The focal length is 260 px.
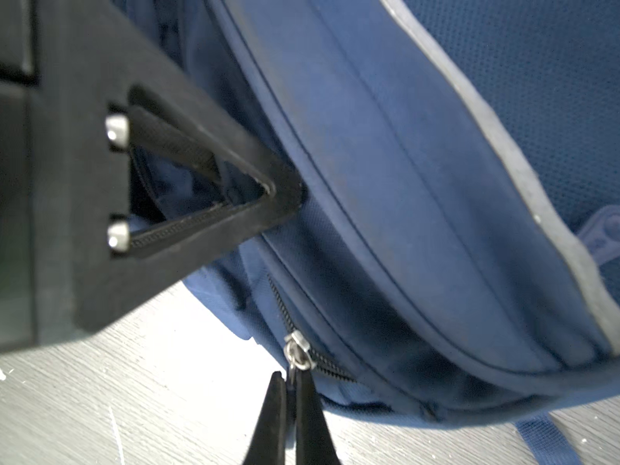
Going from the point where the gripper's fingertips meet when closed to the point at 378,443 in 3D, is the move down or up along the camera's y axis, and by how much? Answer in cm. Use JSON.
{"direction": "down", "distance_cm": 9.6}

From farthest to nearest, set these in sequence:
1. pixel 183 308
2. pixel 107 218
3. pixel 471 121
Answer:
pixel 183 308, pixel 471 121, pixel 107 218

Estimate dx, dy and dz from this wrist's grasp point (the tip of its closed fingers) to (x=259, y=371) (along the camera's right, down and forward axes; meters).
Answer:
(-0.032, 0.047, 0.100)

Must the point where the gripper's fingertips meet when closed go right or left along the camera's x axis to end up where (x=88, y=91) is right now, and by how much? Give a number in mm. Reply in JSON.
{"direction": "left", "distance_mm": 32}

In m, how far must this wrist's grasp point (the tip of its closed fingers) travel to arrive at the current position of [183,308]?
0.133

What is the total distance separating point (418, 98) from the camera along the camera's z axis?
80mm

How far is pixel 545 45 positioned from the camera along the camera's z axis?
0.082 metres

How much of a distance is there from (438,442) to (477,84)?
0.221 metres

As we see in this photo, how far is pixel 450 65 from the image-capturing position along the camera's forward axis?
0.082m

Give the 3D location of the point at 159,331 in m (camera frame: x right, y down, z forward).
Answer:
(-0.117, 0.072, 0.193)

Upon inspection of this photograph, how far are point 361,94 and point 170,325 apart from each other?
0.198 meters

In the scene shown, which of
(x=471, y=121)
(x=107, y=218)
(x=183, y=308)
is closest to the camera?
(x=107, y=218)

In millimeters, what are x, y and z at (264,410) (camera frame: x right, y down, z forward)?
(-13, 48, 73)

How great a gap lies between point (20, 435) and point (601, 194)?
1.252 feet

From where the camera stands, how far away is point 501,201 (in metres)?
0.076

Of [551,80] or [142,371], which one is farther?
[142,371]

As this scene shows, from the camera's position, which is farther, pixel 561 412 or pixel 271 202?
pixel 561 412

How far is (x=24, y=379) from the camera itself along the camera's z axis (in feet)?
0.641

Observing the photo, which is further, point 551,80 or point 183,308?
point 183,308

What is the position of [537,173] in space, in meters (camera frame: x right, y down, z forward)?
(0.064, -0.016, 0.079)

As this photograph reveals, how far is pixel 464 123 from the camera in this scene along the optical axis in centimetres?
7.8

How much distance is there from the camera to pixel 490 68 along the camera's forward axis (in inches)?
3.28

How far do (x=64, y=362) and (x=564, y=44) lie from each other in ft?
1.080

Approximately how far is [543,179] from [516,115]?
0.063 feet

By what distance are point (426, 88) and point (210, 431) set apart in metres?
0.246

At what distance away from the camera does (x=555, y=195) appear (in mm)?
78

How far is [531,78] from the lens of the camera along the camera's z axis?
83 mm
